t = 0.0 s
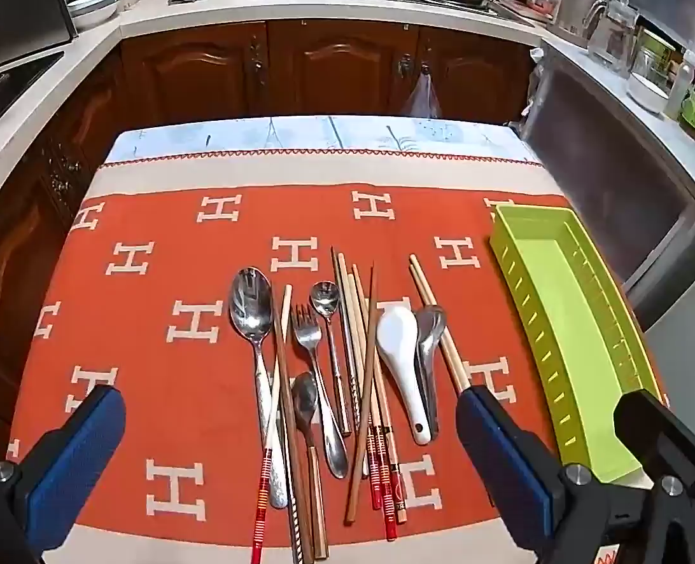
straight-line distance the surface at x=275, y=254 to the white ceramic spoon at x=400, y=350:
162 millimeters
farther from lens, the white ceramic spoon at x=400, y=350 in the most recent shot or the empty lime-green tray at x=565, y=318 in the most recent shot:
the empty lime-green tray
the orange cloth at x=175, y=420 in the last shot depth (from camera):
275 millimeters
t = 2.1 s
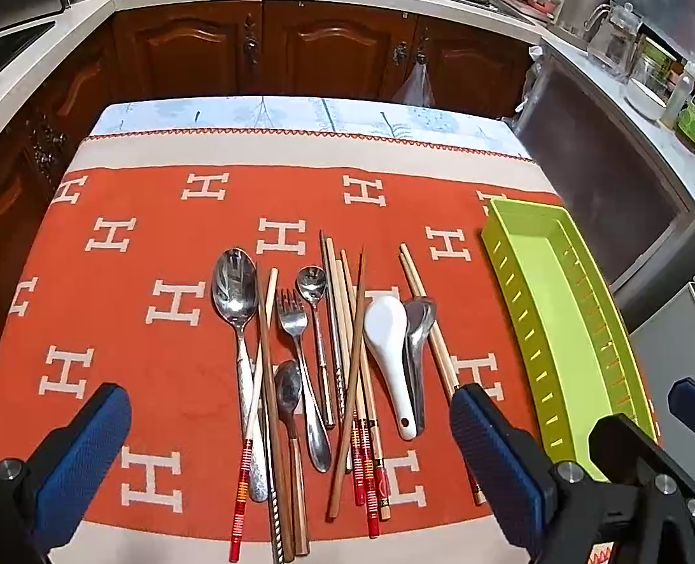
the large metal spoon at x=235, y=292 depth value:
310 millimeters
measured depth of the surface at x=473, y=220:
439 millimeters
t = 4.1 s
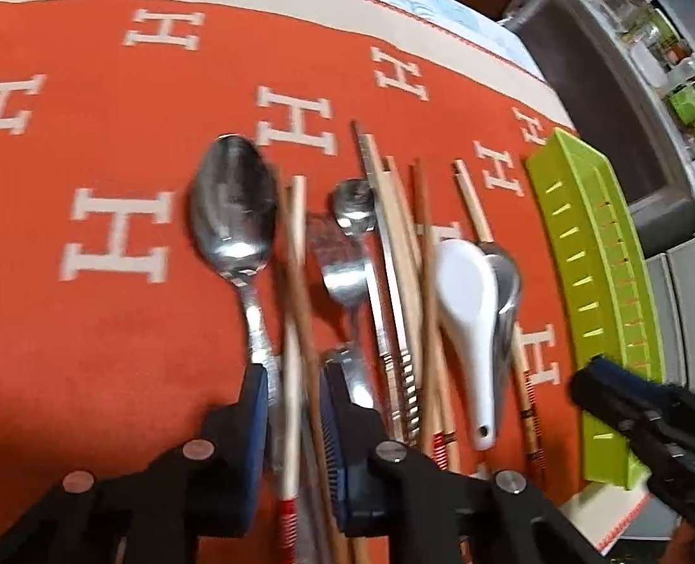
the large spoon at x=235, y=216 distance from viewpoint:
158 millimeters
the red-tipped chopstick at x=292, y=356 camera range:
166 millimeters
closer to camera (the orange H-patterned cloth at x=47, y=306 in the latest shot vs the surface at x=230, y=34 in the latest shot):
the orange H-patterned cloth at x=47, y=306 in the latest shot
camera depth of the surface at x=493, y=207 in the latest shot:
275 millimeters
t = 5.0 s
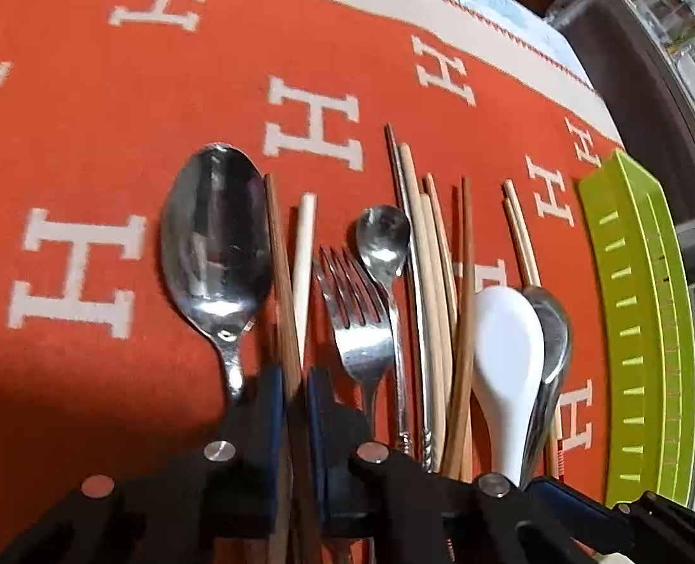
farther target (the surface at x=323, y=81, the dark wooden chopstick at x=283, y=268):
the surface at x=323, y=81
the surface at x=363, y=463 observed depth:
80 millimeters
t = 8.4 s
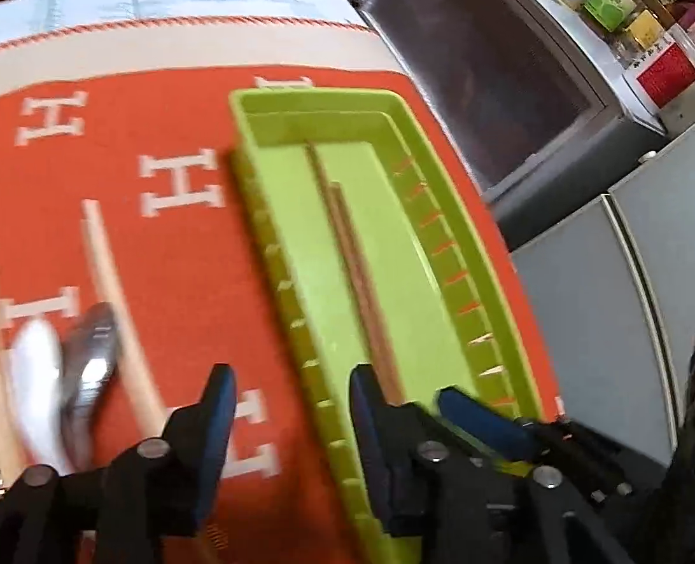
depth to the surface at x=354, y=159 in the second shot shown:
463 millimeters
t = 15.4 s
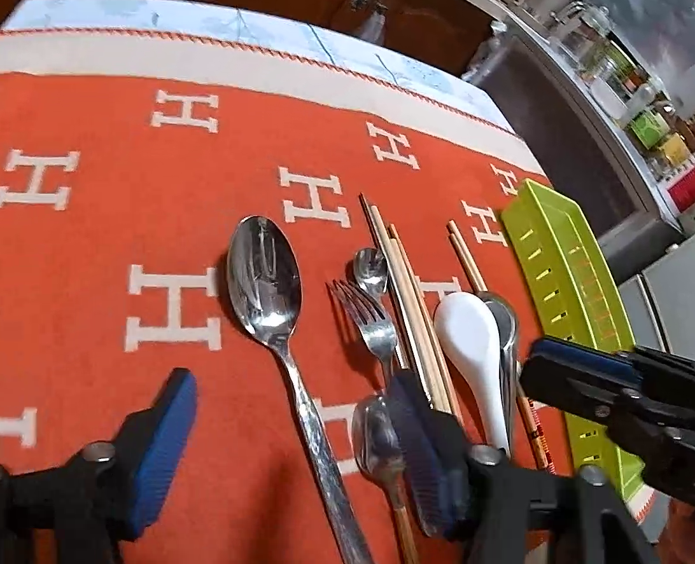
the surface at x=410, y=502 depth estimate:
186 millimeters
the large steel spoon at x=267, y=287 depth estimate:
187 millimeters
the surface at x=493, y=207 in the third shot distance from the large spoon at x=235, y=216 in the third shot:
197 millimeters
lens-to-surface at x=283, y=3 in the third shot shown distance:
246 millimeters
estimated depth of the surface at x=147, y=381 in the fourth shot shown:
115 millimeters
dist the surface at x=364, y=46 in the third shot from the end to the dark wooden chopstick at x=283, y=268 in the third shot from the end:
153 millimeters
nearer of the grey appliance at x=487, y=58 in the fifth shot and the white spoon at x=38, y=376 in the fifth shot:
the white spoon
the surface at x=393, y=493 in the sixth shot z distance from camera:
183 millimeters
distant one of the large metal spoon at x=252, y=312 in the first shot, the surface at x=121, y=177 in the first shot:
the surface at x=121, y=177 in the first shot
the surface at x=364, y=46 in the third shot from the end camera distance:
199 millimeters
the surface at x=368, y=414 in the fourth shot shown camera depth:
135 millimeters
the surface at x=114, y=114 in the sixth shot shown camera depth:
207 millimeters
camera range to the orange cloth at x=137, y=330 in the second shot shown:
291 millimeters
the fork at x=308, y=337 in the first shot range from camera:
316 millimeters
